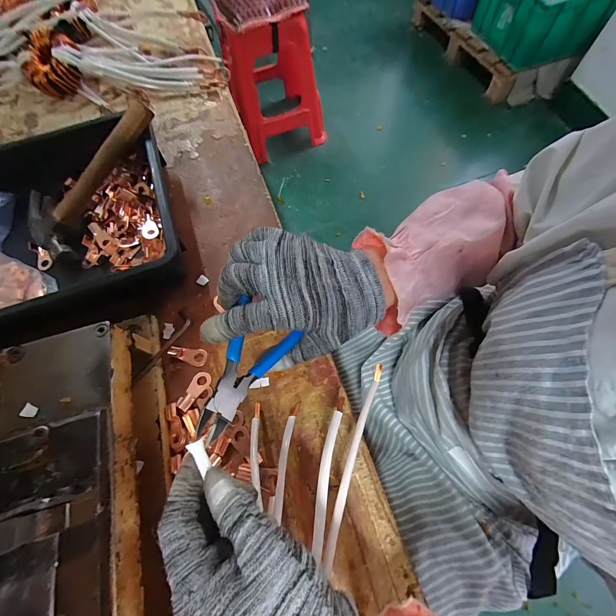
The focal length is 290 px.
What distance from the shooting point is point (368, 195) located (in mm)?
1246

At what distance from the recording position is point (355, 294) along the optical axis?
0.223 m

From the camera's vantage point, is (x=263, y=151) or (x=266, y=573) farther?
(x=263, y=151)

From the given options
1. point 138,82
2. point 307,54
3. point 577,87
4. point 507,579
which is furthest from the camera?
point 307,54

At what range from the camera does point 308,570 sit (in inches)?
6.26

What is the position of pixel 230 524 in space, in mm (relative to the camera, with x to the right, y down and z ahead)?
(-43, 121, 165)

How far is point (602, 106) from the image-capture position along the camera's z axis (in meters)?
0.982

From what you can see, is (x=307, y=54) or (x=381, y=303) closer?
(x=381, y=303)

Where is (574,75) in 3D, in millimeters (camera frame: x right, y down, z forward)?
(882, -770, 976)

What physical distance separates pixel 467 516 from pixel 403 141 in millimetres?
1302

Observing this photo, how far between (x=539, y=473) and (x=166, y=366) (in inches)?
13.34

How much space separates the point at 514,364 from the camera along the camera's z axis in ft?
0.730

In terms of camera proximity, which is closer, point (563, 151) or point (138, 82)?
point (563, 151)

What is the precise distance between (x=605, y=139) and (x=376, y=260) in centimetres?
18.2

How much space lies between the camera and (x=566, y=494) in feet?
0.612

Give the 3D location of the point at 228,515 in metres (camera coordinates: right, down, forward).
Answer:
(-0.045, 0.118, 0.167)

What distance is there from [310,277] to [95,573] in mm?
224

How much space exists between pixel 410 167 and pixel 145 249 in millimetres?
1203

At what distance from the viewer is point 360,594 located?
9.46 inches

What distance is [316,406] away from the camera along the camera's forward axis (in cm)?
29.8

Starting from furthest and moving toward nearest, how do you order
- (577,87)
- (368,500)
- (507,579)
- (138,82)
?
(577,87) → (138,82) → (507,579) → (368,500)

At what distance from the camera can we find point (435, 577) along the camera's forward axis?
1.029 feet

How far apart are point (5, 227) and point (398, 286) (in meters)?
0.506
